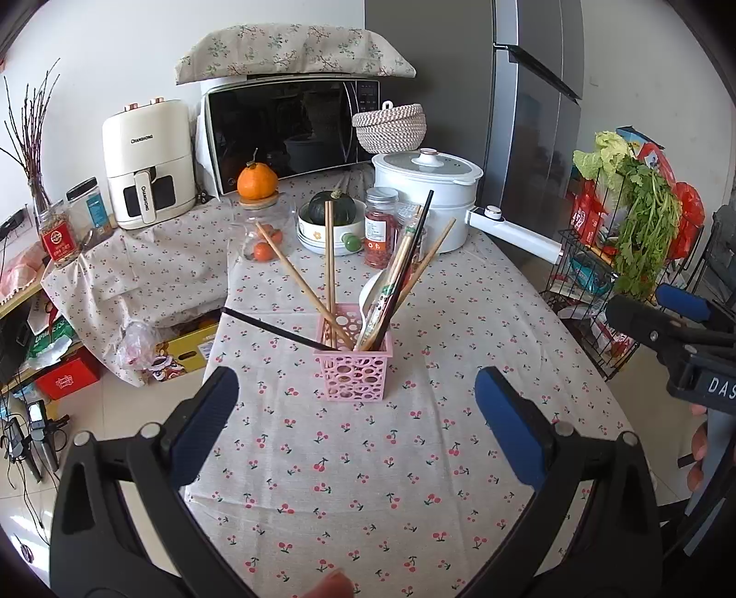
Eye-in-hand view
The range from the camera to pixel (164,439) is 0.060 m.
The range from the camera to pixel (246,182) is 0.482 m.
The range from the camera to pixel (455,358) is 0.380 m.
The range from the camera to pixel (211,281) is 0.679 m.
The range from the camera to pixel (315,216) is 0.553 m.
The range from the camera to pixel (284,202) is 0.581 m.
